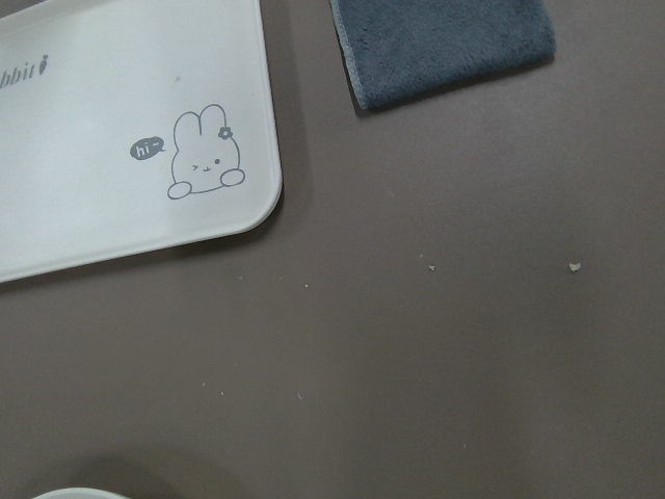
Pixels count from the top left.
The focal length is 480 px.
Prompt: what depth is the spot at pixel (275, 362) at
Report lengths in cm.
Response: 30.5cm.

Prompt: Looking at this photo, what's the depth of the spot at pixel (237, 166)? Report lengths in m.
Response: 0.329m.

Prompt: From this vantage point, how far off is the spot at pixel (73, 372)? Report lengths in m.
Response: 0.344m.

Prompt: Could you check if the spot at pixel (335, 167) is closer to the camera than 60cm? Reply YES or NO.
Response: YES.

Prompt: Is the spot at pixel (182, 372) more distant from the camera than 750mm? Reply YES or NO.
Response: NO.

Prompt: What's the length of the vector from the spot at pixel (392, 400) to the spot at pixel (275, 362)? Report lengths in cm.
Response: 7.6cm.

